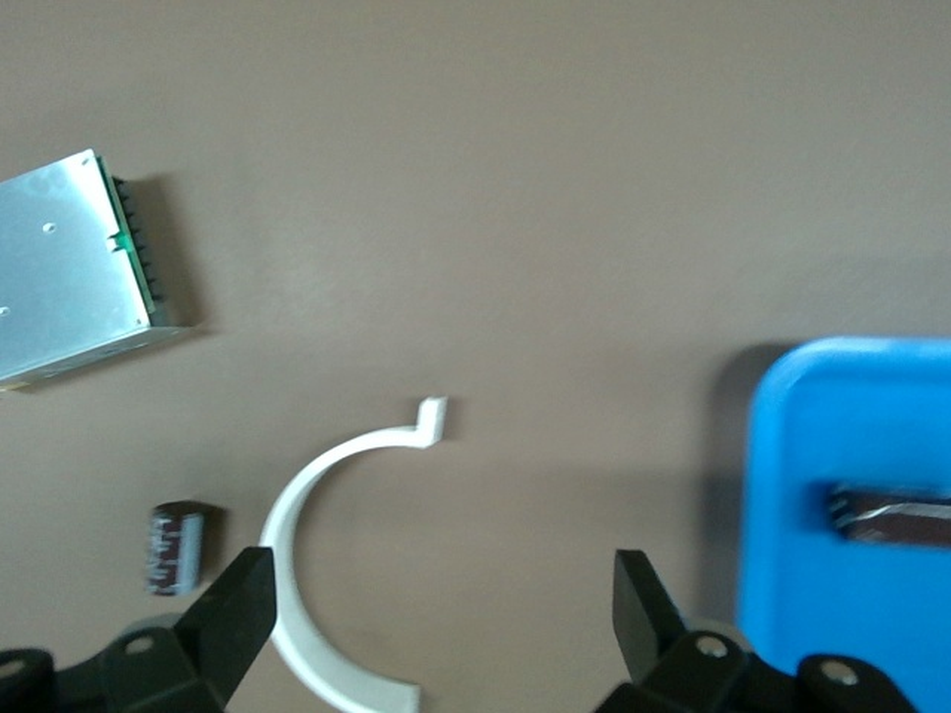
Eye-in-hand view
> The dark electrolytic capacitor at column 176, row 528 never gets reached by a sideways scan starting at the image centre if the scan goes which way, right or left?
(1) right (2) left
(1)
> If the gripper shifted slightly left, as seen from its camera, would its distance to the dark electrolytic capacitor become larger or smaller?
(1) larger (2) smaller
(2)
